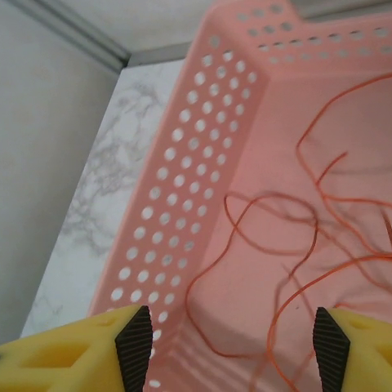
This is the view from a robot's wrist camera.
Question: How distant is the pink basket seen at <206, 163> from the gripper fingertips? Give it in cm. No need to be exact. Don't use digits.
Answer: Seventeen centimetres.

